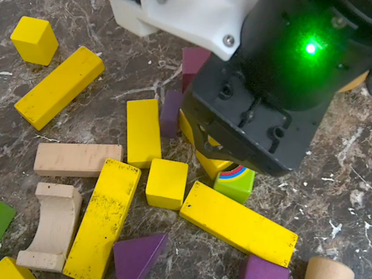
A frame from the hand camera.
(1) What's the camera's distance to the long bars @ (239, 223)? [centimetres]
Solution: Approximately 24.3 cm.
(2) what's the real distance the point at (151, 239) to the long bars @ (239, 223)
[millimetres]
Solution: About 71 mm apart.
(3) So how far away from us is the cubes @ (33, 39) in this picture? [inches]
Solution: Close to 11.7 in.
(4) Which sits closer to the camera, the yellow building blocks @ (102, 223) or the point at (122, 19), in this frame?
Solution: The nearer one is the point at (122, 19).
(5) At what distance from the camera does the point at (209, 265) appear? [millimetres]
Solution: Roughly 242 mm.
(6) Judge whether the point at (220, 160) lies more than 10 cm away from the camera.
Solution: Yes.
